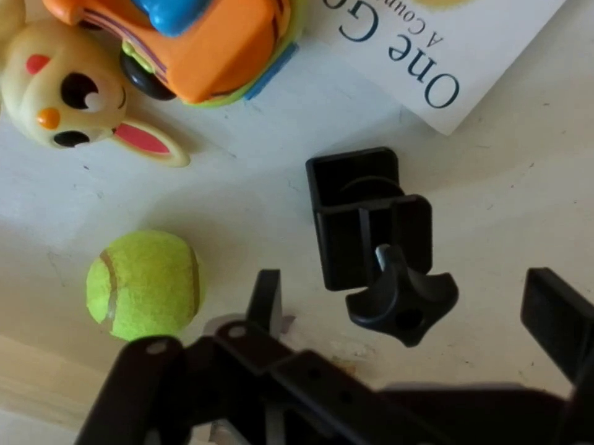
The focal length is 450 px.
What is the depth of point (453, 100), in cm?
23.7
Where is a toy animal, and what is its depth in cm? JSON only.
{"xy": [66, 89], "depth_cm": 18.9}
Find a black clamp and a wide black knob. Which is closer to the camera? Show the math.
Black clamp: pixel (375, 229), depth ~ 20.4 cm
Wide black knob: pixel (403, 299), depth ~ 16.2 cm
Comparison: 16.2 < 20.4
Closer to the camera: wide black knob
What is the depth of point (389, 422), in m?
0.075
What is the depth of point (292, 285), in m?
0.301
